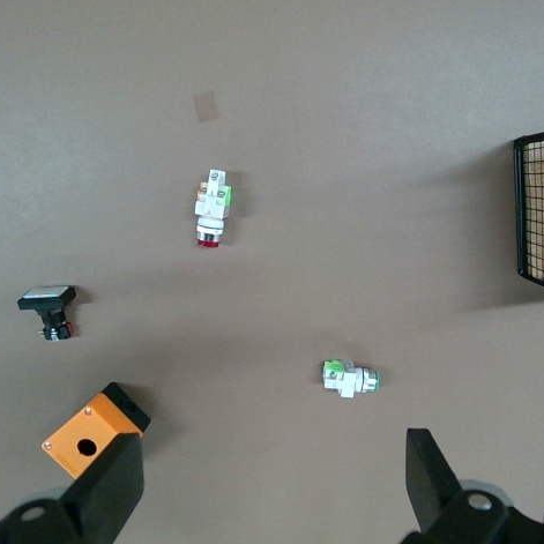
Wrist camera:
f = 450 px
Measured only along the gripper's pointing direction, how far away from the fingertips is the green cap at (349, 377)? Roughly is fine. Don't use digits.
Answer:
thirty-four centimetres
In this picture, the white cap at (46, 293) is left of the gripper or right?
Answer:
left
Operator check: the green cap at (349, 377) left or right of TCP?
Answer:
right
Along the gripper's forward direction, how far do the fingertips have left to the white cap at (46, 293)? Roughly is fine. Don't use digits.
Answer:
thirty-four centimetres
